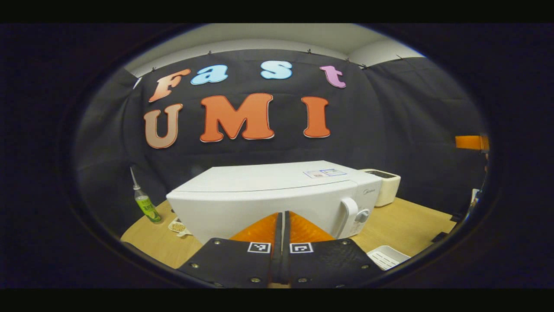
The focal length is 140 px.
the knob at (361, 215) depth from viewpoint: 234 mm
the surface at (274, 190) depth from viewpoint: 211 mm
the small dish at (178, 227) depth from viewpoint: 370 mm
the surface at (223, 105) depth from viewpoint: 674 mm
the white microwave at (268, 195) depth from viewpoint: 192 mm
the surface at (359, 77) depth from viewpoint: 844 mm
